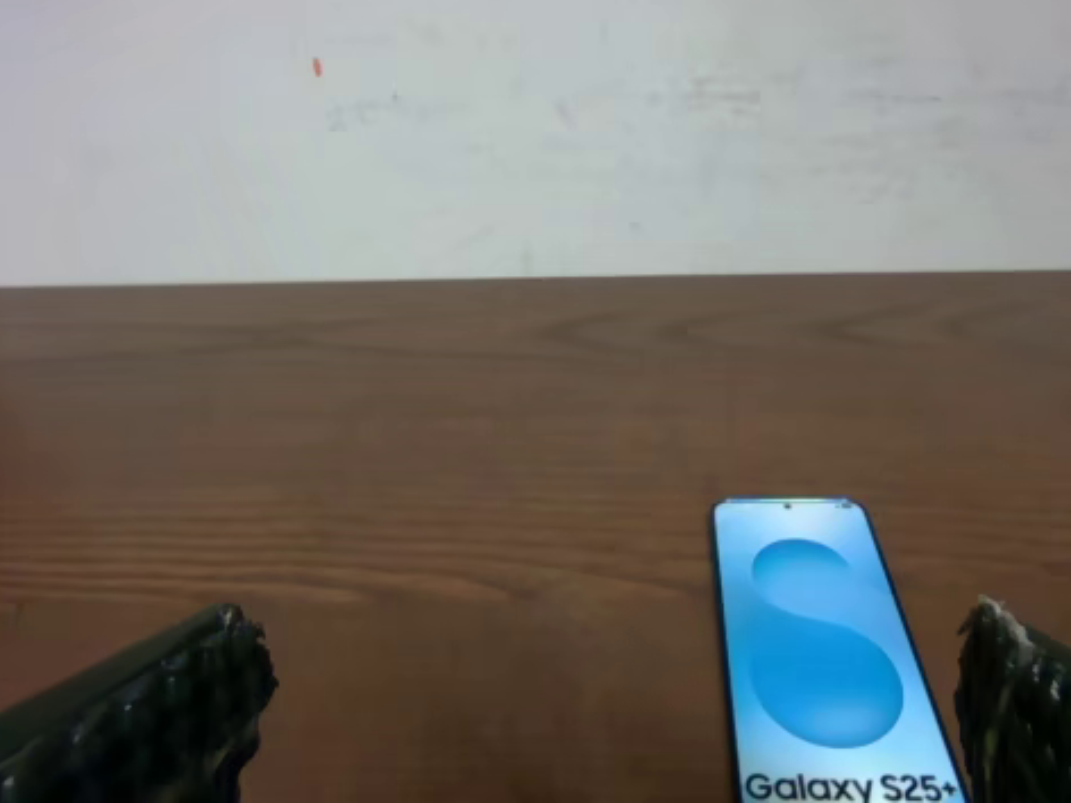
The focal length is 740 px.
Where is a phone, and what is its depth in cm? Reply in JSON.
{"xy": [838, 738], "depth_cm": 26.0}
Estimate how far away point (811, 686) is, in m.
0.278
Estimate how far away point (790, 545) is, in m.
0.334
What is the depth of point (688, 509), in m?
0.370
